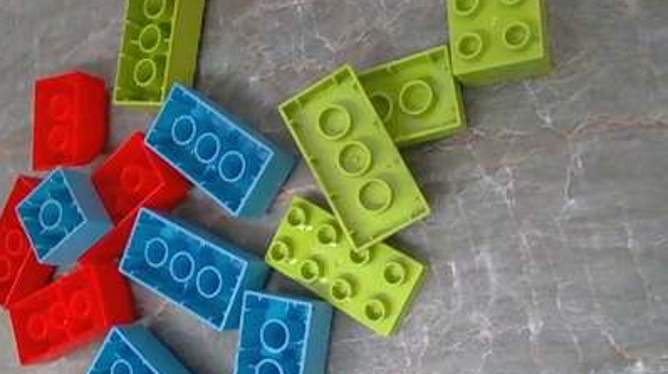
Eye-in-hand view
Q1. With a gradient filter shading the upper part of the frame, which of the blue lego at (219, 155) or the green lego at (499, 42) receives heavier shading?
A1. The green lego

Q2. If the green lego at (499, 42) were turned to face away from the blue lego at (219, 155), which way would it face in the image, right or left?
A2. Right

Q3. When swapping the lime green brick at (371, 192) and the blue lego at (219, 155), which object travels toward the left of the frame: the blue lego at (219, 155) or the lime green brick at (371, 192)?
A3. The lime green brick

Q4. Which way, right or left in the camera view, would the lime green brick at (371, 192) need to slide to close the horizontal gap with the green lego at (499, 42)?
A4. Right

